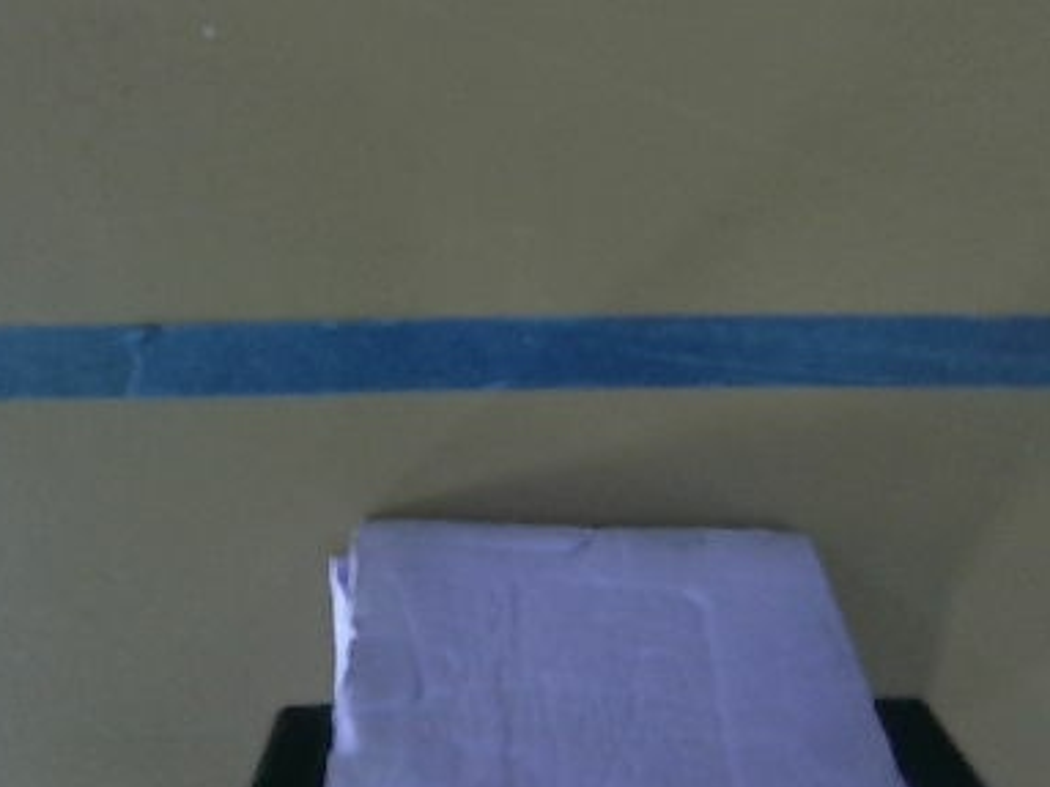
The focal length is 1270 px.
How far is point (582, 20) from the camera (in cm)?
14.3
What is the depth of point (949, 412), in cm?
16.5
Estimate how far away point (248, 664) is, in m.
0.177
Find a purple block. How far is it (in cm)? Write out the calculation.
Position in the image: (609, 749)
Opposite edges: (335, 743), (886, 743)
Size in the image = 886 - 335 = 551 px
True size: about 5.8 cm
Distance from the camera = focal length * true size / size in the image = 1270 * 5.8 / 551 = 13.4 cm
